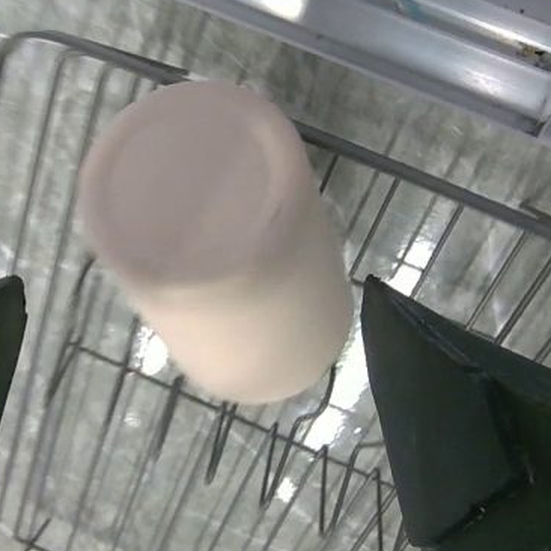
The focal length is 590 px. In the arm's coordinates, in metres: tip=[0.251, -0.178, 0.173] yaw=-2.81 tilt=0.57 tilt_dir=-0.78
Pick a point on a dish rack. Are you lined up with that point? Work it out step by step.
Dish rack: at (133, 477)
Where the gripper would land: (193, 287)
Error right in the picture ≈ -0.100 m
Error up in the picture ≈ -0.246 m
Picture right, in the arm's axes = (cos(yaw), sin(yaw)) = (cos(-2.81), sin(-2.81)) = (-0.946, -0.326)
Picture up, in the arm's axes = (-sin(yaw), cos(yaw)) = (0.326, -0.946)
Move = error right × picture right + error up × picture up = -0.100 × (-0.946, -0.326) + (-0.246) × (0.326, -0.946) = (0.014, 0.265) m
New position = tip + move = (0.251, -0.178) + (0.014, 0.265) = (0.265, 0.087) m
Distance to move = √(0.014² + 0.265²) = 0.265 m
Lined up (within 0.02 m)? 0.265 ≥ 0.02, so no
